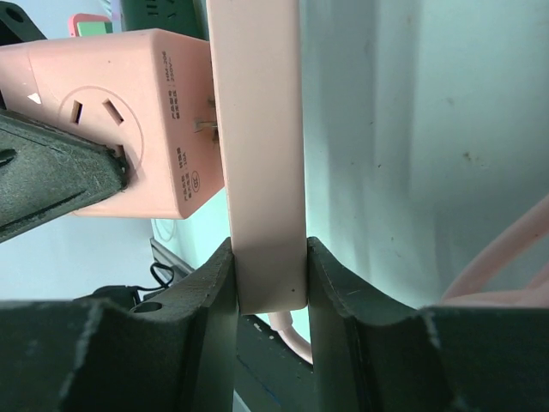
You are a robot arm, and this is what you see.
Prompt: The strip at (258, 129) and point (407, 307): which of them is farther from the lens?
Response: The strip at (258, 129).

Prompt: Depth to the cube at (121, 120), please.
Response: 10.7 cm.

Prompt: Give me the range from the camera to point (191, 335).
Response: 6.4 cm.

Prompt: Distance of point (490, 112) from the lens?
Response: 10.9 cm.

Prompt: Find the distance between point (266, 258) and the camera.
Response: 12.2 cm.

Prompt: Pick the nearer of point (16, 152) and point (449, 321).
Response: Point (449, 321).

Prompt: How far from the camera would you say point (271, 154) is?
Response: 10.9 cm.

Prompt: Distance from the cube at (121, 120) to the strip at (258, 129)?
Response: 4.4 cm.

